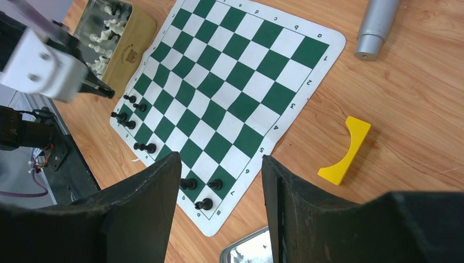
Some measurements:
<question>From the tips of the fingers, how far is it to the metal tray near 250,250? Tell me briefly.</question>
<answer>8.4 inches, roughly.</answer>
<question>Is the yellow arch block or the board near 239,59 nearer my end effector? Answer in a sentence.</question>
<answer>Go with the yellow arch block.</answer>
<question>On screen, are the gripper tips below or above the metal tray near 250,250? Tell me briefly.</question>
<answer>The gripper tips appear above the metal tray near 250,250 in the frame.</answer>
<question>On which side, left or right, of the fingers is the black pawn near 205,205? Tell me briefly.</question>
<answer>Hmm, left.</answer>
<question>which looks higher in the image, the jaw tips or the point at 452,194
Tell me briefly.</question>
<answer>The jaw tips are higher in the image.</answer>
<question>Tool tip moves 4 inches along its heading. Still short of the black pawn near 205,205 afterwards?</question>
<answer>Nope.</answer>
